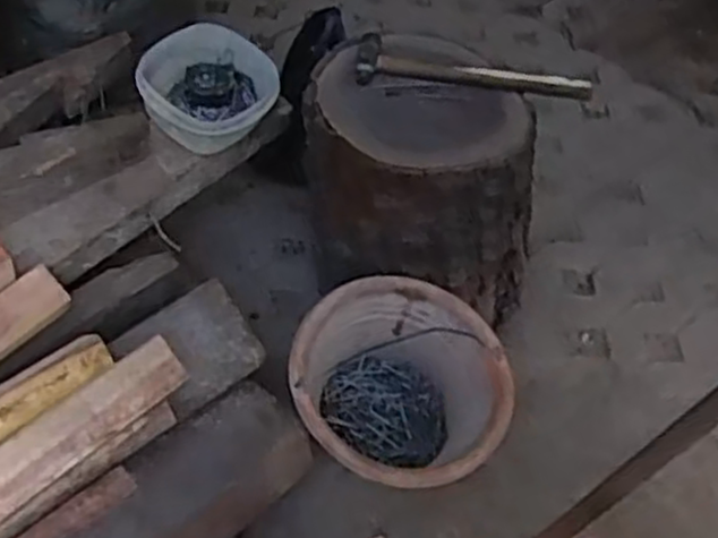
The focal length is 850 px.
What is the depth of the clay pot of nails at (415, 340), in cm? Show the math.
Opposite edges: (288, 382), (513, 382)
True span ≈ 27.5 cm
Span in the image = 513 - 288 = 225 px
Distance from the camera = focal length * true span / span in the image = 850 * 27.5 / 225 = 103.9 cm
